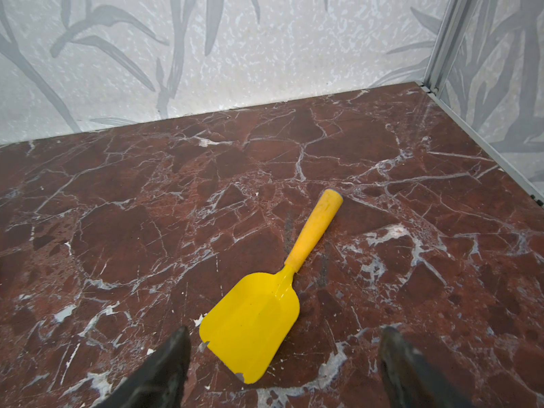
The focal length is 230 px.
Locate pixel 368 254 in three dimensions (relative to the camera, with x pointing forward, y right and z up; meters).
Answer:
(0.253, 0.109, -0.053)

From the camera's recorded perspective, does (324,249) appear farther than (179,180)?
No

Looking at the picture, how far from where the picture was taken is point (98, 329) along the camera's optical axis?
0.246 meters

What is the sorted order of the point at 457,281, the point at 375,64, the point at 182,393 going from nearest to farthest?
1. the point at 182,393
2. the point at 457,281
3. the point at 375,64

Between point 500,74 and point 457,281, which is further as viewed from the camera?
point 500,74

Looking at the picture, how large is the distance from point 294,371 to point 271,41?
49.9 centimetres

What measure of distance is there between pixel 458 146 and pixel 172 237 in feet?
1.419

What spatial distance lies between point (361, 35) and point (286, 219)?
0.394m

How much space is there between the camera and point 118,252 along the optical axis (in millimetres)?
303

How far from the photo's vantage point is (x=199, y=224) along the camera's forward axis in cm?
31.2

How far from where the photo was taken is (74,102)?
20.02 inches

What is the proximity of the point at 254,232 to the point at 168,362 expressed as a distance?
21.8 centimetres

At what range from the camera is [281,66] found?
0.478 meters

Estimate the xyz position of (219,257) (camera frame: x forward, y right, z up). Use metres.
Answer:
(0.278, -0.063, -0.060)

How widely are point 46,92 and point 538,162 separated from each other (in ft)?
2.890

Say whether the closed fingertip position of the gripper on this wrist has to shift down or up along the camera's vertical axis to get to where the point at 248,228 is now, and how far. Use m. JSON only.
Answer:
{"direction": "up", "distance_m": 0.022}

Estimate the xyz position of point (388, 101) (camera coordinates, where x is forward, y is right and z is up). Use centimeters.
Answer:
(43.3, 22.5, 18.4)

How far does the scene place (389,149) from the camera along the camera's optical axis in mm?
354

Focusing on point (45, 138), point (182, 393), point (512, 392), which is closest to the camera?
point (182, 393)

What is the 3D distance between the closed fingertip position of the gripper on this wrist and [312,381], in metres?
0.136

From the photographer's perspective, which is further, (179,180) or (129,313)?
(179,180)

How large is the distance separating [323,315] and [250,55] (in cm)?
45.8

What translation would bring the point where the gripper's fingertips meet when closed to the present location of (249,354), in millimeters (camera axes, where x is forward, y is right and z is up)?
(102, -22, -69)

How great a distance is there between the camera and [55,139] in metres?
0.509

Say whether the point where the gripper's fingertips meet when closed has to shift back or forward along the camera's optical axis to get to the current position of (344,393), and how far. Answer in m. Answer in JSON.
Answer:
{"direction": "forward", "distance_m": 0.090}

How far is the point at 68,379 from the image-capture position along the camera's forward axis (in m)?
0.222

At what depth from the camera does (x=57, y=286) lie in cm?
28.5
